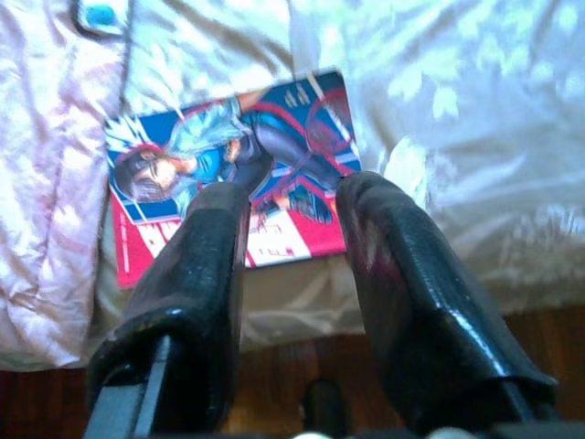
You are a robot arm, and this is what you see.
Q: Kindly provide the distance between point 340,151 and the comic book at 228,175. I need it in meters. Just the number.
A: 0.090
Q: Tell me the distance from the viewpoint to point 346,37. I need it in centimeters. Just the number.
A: 32.4
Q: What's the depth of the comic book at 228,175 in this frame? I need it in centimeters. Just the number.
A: 29.3
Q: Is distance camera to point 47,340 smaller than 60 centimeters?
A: yes
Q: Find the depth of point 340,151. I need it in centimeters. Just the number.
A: 28.4
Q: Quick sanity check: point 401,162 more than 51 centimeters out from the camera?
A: no
